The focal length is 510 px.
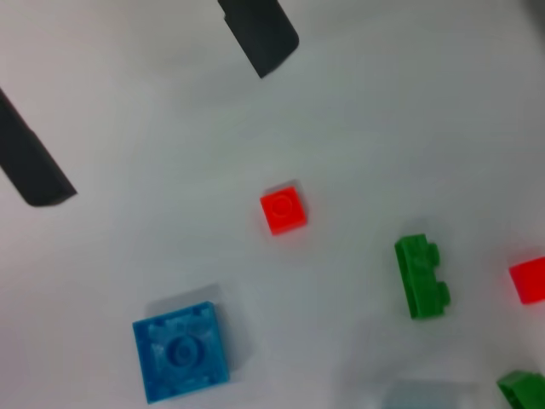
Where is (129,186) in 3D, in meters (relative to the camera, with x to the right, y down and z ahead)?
(-0.066, -0.009, 0.229)

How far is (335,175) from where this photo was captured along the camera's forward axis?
0.223 metres

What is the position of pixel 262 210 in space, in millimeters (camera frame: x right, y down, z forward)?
(-7, 1, 222)

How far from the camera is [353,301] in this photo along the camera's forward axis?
0.689 ft

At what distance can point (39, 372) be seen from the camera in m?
0.213

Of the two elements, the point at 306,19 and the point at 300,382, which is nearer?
the point at 300,382

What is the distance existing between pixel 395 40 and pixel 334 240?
0.097m

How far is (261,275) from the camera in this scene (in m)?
0.215

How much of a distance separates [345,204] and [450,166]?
1.87 inches

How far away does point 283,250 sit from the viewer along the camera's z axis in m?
0.217

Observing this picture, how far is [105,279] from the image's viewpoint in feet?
0.722

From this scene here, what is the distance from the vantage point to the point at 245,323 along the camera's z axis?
211 mm

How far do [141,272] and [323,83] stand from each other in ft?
0.378

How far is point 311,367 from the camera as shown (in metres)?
0.205

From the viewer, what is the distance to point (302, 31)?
0.241 meters

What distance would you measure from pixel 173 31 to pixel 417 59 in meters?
0.114

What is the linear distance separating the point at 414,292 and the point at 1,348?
17.0 cm

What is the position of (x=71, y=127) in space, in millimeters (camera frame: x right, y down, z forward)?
(-94, -37, 238)

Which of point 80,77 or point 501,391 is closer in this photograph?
point 501,391

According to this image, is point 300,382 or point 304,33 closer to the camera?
point 300,382

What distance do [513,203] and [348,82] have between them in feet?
0.285
